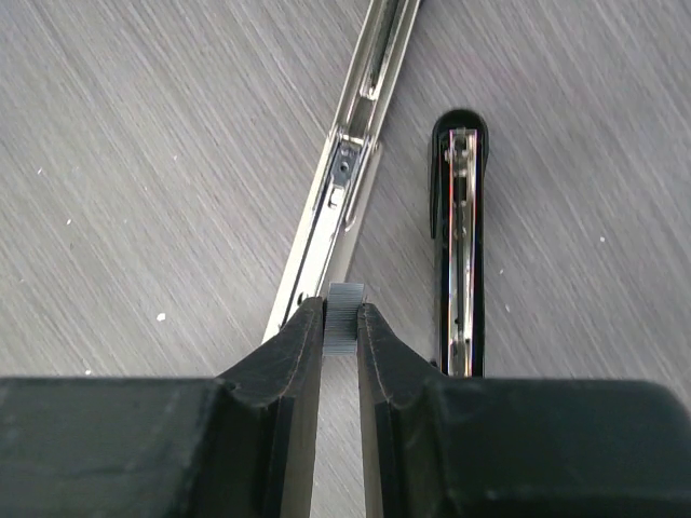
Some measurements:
Tell me how far it is between the spot at pixel (126,116) and the spot at pixel (283,260). (Unit: centimeters)
Answer: 12.5 cm
Quick one: depth of the spot at pixel (669,137) in centimeters?
Answer: 22.6 cm
Between the spot at pixel (212,312) and the spot at pixel (322,393), what's the distance in centimeters?
Answer: 8.2 cm
Report the depth value at the spot at pixel (322,393). (Unit: centimeters)
Answer: 25.5 cm
I want to know how far the spot at pixel (126,116) is from the camera. (Unit: centimeters)
Answer: 24.6 cm
Estimate depth: the spot at pixel (106,245). (Unit: centimeters)
Answer: 25.5 cm
Where along the depth axis is the spot at pixel (283,260), counting from the camera in centimeters?
Answer: 24.8 cm
Work out how far the spot at pixel (212,312) is from the camera's viewpoint. (Unit: centimeters)
Answer: 25.5 cm
